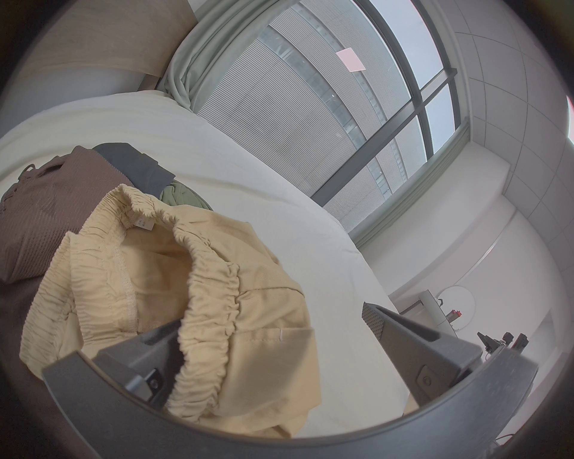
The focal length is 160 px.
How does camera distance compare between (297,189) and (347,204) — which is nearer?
(297,189)

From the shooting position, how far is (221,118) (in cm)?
88.3

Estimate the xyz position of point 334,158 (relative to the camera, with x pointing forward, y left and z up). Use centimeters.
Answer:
(137.7, -45.3, 68.8)

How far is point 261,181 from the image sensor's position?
66.5 centimetres

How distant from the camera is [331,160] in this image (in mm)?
1387

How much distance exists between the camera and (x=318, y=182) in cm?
152.7

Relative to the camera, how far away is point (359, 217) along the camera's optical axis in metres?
1.878

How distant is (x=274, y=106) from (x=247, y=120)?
219 mm

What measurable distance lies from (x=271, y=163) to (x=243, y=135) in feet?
1.065

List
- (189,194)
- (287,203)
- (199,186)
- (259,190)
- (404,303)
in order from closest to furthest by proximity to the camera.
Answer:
(189,194) → (199,186) → (259,190) → (287,203) → (404,303)

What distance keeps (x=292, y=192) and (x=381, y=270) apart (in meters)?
1.689

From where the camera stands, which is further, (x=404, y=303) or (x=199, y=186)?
(x=404, y=303)

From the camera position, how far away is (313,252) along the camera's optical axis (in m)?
0.539

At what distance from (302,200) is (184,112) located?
0.891 meters

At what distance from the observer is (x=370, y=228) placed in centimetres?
184.2

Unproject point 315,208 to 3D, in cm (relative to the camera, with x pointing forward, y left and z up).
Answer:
(122.8, -23.2, 17.3)

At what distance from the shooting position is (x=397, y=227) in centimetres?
186.9

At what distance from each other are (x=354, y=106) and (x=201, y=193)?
1.446 m

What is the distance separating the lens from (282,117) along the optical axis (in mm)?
1009

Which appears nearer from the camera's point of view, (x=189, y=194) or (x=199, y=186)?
(x=189, y=194)

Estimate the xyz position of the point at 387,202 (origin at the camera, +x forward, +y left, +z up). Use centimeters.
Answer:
(169.1, -123.1, 34.3)

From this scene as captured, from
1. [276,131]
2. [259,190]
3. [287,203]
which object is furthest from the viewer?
[276,131]

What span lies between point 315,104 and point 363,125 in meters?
0.541
